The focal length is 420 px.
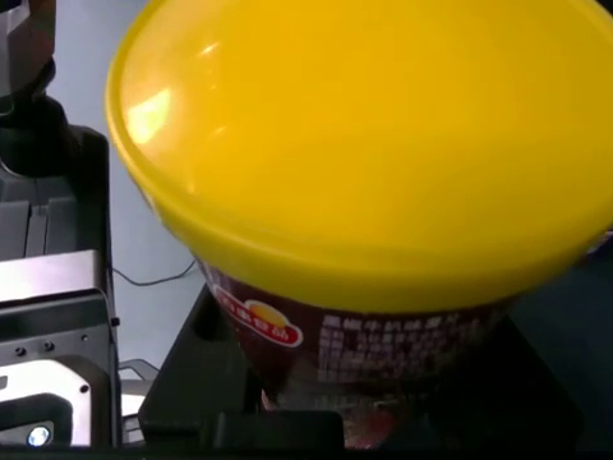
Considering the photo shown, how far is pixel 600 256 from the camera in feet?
1.12

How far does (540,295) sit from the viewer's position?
1.050 ft

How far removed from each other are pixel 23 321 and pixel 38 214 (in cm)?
12.9

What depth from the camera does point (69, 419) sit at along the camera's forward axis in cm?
36.7

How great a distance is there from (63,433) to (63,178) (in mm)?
288

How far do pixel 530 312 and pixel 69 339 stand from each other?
1.382ft

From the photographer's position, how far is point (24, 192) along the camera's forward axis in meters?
0.48

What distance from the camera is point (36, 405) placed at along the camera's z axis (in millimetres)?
369

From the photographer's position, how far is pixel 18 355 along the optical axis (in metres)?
0.40

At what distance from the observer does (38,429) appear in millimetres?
372

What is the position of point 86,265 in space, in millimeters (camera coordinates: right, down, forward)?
(-233, 37, 437)

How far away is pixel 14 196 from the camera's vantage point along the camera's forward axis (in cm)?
47.6

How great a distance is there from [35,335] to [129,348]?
0.76 metres

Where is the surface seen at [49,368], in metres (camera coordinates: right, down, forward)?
(-0.239, 0.129, 0.382)

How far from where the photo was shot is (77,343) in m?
0.41

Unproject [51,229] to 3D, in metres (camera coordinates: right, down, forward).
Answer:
(-0.284, -0.001, 0.459)

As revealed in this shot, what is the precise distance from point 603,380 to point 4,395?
1.569 ft
